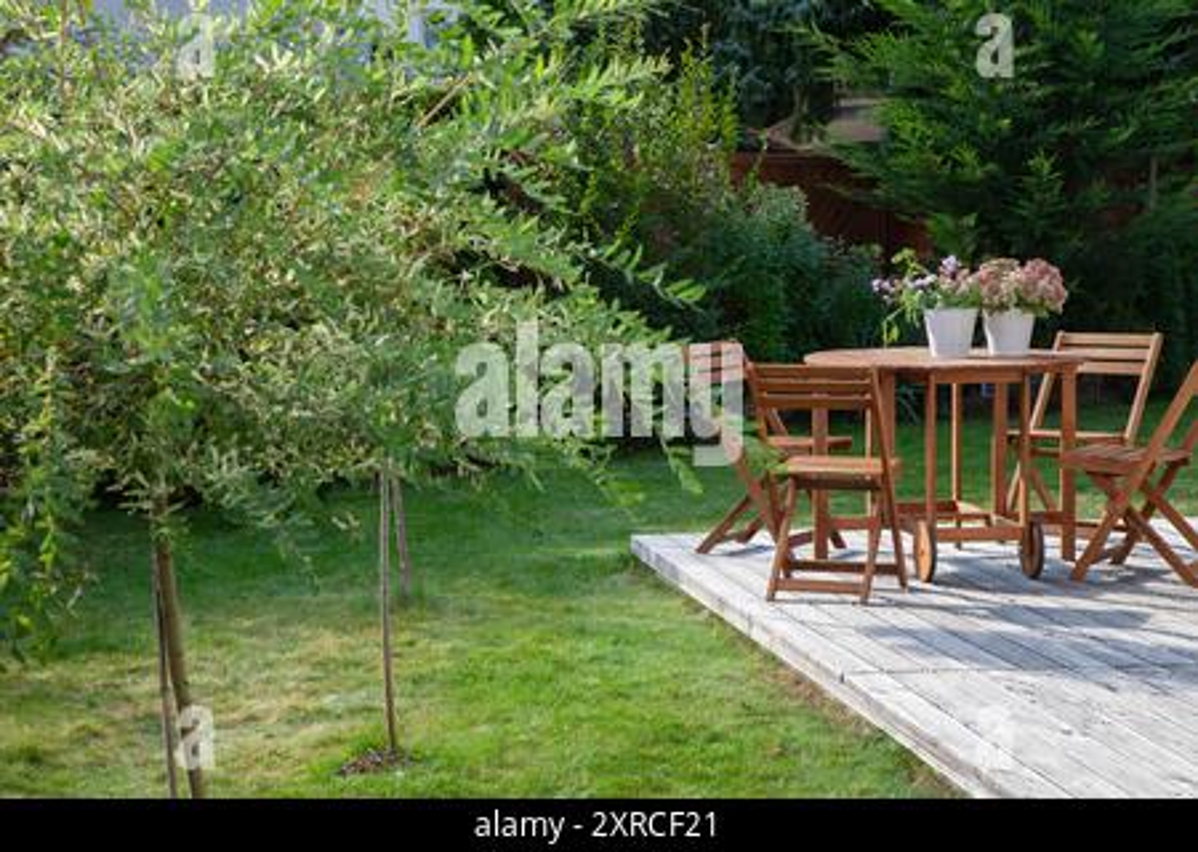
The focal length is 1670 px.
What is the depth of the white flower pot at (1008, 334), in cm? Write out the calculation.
Edge pixels: (982, 321), (1035, 321)
Actual size ≈ 22.9 cm
Size in pixels = 1035 − 982 = 53 px
Depth = focal length × actual size / size in pixels = 1670 × 22.9 / 53 = 721.6 cm
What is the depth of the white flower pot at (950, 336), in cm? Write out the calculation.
Edge pixels: (923, 321), (977, 321)
Actual size ≈ 23.1 cm
Size in pixels = 977 − 923 = 54 px
Depth = focal length × actual size / size in pixels = 1670 × 23.1 / 54 = 714.4 cm
